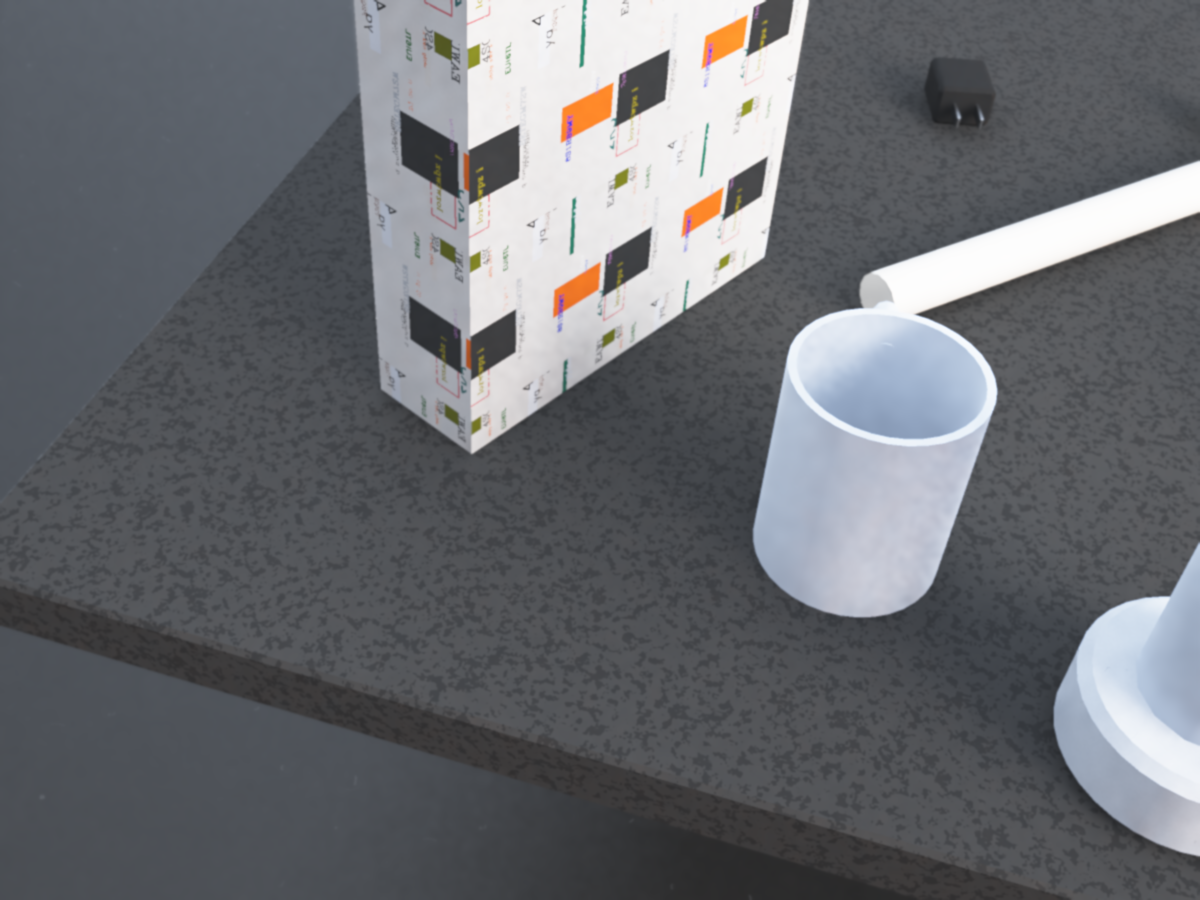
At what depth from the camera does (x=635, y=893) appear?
3.563 feet

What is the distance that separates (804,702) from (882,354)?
13.2 centimetres

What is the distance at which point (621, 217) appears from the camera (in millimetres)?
556

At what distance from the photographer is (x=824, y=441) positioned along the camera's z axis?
18.24 inches

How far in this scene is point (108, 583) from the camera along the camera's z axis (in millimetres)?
503

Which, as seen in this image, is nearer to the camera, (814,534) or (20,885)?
(814,534)

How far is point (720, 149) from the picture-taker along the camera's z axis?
1.929ft

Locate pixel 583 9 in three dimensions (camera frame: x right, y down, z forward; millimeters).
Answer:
(-6, -151, 470)

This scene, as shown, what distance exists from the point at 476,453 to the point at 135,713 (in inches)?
29.23

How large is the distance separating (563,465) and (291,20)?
1715mm

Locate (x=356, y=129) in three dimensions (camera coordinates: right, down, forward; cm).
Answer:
(-13.0, -17.2, 73.5)

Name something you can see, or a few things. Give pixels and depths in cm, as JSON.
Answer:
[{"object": "charger", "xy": [959, 91], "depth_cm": 75.9}]

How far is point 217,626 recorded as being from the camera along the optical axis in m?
0.492

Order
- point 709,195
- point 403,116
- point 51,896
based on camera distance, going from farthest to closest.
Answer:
point 51,896
point 709,195
point 403,116

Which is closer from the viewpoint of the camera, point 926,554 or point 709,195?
point 926,554

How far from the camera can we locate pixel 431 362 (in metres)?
0.547

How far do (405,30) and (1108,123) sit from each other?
1.605ft

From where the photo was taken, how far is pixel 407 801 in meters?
1.133
